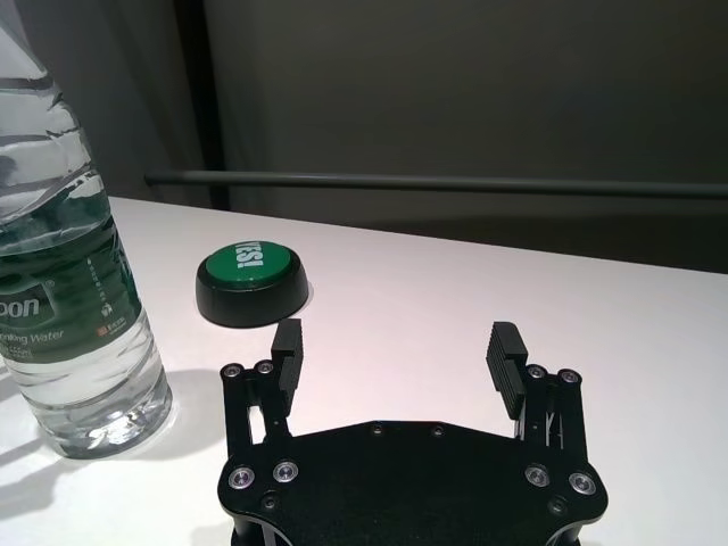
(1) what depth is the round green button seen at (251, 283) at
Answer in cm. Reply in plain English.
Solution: 31.7 centimeters or so.
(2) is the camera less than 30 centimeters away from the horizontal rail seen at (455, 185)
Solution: nope
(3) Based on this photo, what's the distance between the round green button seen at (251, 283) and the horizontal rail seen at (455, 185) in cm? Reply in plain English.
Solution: Close to 50.4 centimeters.
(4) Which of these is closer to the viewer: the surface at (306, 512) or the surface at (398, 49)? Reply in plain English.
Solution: The nearer one is the surface at (306, 512).
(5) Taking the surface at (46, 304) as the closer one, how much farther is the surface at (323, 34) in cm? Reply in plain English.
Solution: by 65.4 centimeters
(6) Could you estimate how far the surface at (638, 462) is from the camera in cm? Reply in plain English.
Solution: 23.1 centimeters or so.
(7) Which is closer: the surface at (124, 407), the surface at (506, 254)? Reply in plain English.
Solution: It's the surface at (124, 407).
